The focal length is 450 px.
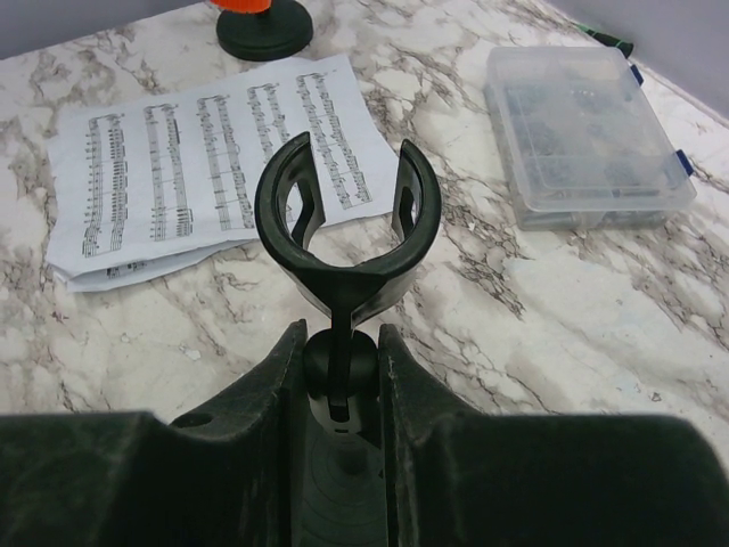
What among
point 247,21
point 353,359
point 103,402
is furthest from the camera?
point 247,21

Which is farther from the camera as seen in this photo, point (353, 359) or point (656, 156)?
point (656, 156)

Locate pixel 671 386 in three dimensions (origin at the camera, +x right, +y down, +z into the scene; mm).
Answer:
(214, 78, 312)

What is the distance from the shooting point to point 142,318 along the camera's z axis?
0.34 meters

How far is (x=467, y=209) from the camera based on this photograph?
1.285 feet

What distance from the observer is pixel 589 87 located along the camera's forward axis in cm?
42.0

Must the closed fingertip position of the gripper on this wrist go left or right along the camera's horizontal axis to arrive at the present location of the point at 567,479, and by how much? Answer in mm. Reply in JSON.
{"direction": "right", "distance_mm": 19}

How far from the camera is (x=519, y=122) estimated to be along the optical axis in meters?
0.39

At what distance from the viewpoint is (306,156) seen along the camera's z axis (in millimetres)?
130

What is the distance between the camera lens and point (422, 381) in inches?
3.75

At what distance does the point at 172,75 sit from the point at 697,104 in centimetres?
56.8

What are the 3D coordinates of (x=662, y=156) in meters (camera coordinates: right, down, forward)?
(0.247, -0.101, 0.371)

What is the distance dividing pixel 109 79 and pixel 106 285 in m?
0.28

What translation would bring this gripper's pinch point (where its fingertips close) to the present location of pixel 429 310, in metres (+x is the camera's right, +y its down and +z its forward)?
(0.053, 0.006, 0.192)

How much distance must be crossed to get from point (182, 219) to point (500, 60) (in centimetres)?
33.6

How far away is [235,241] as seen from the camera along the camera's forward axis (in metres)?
0.36

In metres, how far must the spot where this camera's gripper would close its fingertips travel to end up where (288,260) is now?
0.04

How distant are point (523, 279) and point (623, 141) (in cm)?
15.5

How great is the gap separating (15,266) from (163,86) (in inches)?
9.36

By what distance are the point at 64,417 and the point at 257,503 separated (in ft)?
0.15

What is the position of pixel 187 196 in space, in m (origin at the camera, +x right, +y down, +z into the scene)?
(-0.159, -0.071, 0.392)

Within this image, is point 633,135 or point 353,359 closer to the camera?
point 353,359

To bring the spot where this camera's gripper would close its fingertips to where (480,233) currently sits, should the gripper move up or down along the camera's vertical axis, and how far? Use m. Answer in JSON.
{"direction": "up", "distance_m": 0.057}

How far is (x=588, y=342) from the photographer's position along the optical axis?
12.93 inches

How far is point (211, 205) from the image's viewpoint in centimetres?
38.8

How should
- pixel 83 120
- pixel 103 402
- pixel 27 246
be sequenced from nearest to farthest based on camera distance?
1. pixel 103 402
2. pixel 27 246
3. pixel 83 120

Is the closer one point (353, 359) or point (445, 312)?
point (353, 359)
